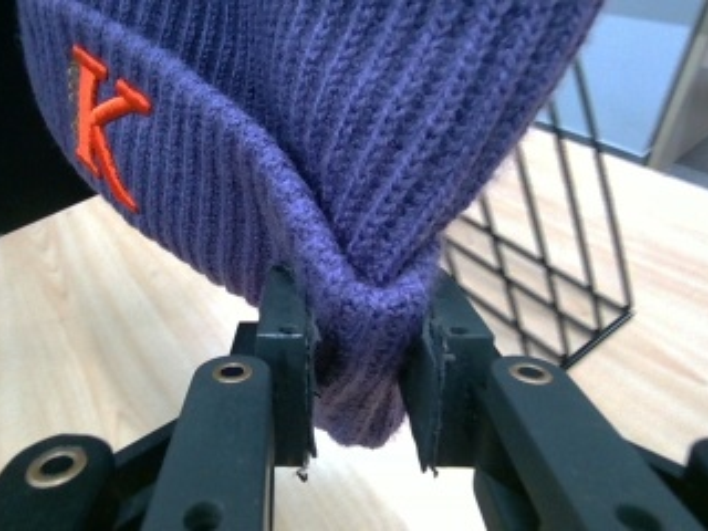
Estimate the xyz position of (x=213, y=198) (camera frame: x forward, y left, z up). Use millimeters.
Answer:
(104, 31, 15)

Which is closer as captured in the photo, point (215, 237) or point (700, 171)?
point (215, 237)

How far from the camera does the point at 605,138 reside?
144.4 centimetres

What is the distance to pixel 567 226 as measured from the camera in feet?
1.308

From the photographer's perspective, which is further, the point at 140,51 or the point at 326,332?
the point at 140,51

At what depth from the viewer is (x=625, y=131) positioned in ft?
4.559

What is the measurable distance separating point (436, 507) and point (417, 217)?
0.211m

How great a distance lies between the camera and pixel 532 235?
0.393m

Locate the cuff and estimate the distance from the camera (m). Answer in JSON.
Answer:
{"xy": [359, 332], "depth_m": 0.084}

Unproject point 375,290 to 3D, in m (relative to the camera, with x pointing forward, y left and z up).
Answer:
(0.083, -0.003, -0.004)

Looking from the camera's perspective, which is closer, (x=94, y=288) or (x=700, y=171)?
(x=94, y=288)

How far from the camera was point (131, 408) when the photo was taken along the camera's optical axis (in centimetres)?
29.9

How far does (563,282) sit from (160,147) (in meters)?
0.317

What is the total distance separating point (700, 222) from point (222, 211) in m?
0.411

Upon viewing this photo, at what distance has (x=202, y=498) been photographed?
0.153 feet

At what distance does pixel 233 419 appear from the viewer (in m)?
0.058

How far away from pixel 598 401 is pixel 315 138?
0.867ft

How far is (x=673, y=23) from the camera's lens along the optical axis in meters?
1.178
